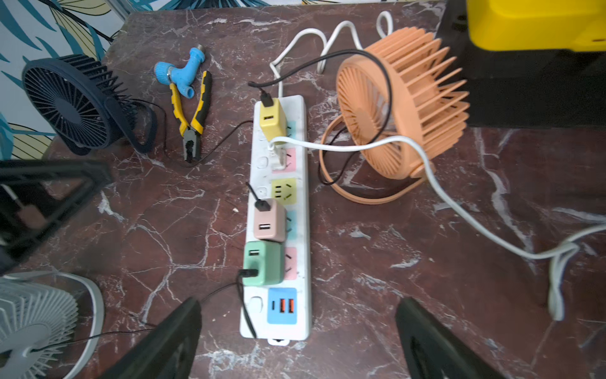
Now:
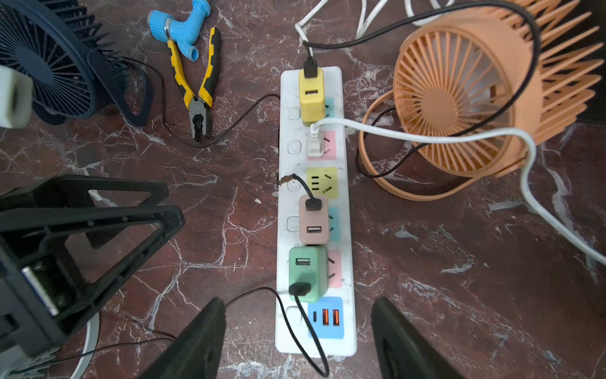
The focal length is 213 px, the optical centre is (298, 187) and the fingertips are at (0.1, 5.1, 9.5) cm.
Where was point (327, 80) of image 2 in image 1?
[288, 107]
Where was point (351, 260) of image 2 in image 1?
[306, 256]
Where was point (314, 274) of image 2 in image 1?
[261, 263]
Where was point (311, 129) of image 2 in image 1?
[268, 147]
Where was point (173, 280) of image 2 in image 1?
[164, 279]
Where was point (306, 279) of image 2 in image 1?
[255, 266]
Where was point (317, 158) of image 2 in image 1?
[280, 170]
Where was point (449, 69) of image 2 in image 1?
[364, 93]
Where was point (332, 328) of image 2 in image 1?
[287, 315]
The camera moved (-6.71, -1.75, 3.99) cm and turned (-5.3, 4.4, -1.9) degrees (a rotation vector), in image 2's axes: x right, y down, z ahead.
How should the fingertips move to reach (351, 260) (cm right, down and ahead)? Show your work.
Same point in image 1: (306, 256)
Lens distortion: small
Corrected for the turn = (306, 256) rotated by (5.3, -4.4, 1.9) degrees = (288, 235)
Parallax in x = 288 - 351 = -63 px
Pixels from centre = 288 - 298 = -10 px
Depth = (focal length * move right - pixels from centre * move ahead) / parallax = (213 * (-6.71) - (-10) * 3.99) / (-63) = (-1429.23 - (-39.9)) / (-63) = -1389.33 / (-63) = 22.1 cm
Right of the camera ≈ 5.5 cm
Down from the camera ≈ 7.1 cm
From the fingertips = (right, down, depth) - fingertips = (5.5, 7.1, 22.1) - (0.1, 5.1, 9.5) = (5.4, 2.0, 12.6) cm
Between the fingers? no
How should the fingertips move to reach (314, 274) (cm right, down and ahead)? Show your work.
Same point in image 1: (261, 263)
Lens distortion: small
Corrected for the turn = (261, 263) rotated by (5.3, -4.4, 1.9) degrees = (243, 241)
Parallax in x = 243 - 314 = -71 px
Pixels from centre = 243 - 298 = -55 px
Depth = (focal length * move right - pixels from centre * move ahead) / parallax = (213 * (-6.71) - (-55) * 3.99) / (-71) = (-1429.23 - (-219.45)) / (-71) = -1209.78 / (-71) = 17.0 cm
Right of the camera ≈ 1.3 cm
Down from the camera ≈ 6.5 cm
From the fingertips = (right, down, depth) - fingertips = (1.3, 6.5, 17.0) - (0.1, 5.1, 9.5) = (1.2, 1.4, 7.5) cm
Between the fingers? no
